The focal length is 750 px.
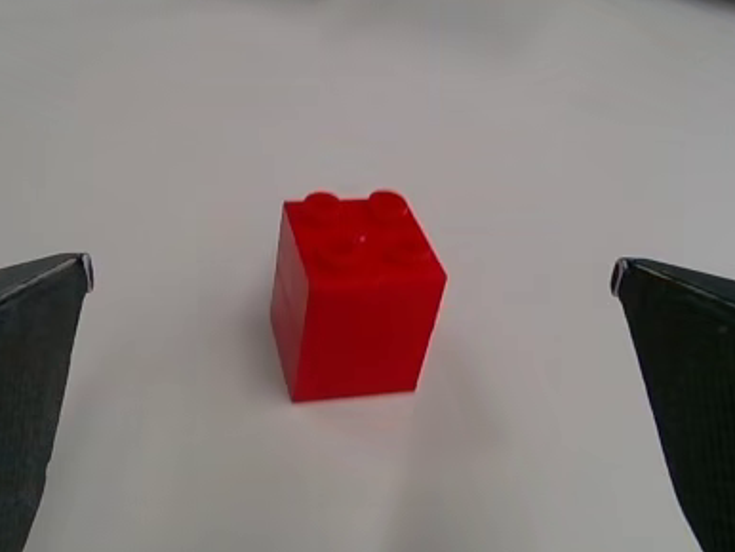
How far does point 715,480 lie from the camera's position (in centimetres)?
8.1

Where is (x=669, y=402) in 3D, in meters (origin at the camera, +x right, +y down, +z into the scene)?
(0.035, 0.015, 0.092)

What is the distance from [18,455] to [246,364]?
108mm

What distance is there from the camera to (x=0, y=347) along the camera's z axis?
72 millimetres

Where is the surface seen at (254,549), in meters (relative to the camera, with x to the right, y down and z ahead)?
(-0.022, 0.054, 0.149)

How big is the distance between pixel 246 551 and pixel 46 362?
0.256ft

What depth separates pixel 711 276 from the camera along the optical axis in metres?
0.091

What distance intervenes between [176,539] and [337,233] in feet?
0.224

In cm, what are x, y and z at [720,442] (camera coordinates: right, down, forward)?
(3.6, 1.7, 8.0)

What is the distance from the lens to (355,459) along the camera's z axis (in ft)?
0.558

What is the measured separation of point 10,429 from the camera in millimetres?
73

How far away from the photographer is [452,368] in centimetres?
19.3

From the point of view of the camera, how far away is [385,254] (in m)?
0.153

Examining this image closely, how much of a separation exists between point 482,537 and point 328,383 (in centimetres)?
4.5

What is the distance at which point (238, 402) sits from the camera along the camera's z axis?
17.6 cm

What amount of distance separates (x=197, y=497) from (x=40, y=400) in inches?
3.12

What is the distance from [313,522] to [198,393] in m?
0.041

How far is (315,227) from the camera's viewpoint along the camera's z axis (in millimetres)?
155
